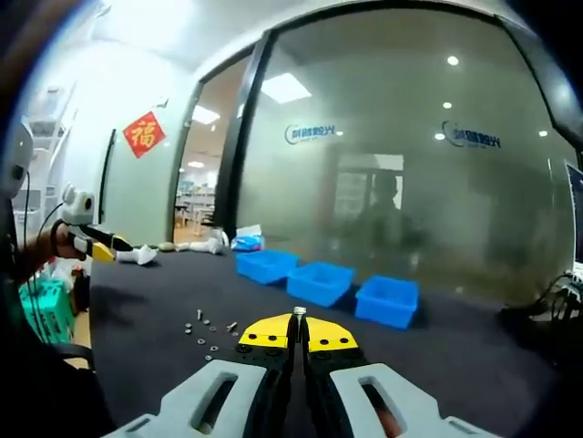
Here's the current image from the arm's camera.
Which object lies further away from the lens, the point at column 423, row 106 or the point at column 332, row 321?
the point at column 423, row 106
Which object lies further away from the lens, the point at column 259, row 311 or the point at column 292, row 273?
the point at column 292, row 273
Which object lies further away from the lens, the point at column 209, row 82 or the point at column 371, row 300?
the point at column 209, row 82
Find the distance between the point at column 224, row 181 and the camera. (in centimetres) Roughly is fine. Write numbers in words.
ninety-six centimetres
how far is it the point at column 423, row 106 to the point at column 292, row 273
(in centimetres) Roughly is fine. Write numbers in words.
sixty-nine centimetres
